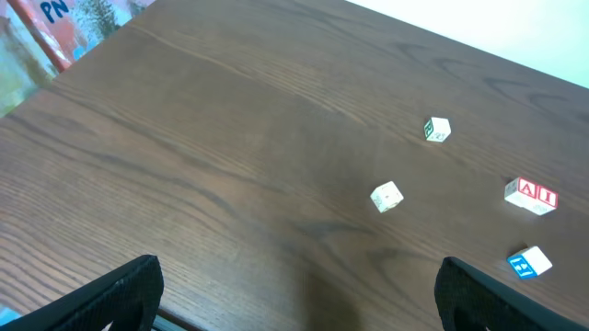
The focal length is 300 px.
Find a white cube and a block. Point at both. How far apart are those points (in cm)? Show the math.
White cube: pixel (387, 197), depth ≈ 42.6 cm
Block: pixel (528, 261), depth ≈ 39.6 cm
Offset in the image plane ≈ 20.0 cm
Depth offset = 42.6 - 39.6 = 3.0 cm
Distance = sqrt(offset in the image plane^2 + depth offset^2) = sqrt(20.0^2 + 3.0^2) = 20.2 cm
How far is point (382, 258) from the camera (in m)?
0.407
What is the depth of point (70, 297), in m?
0.065
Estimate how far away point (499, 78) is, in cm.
63.0
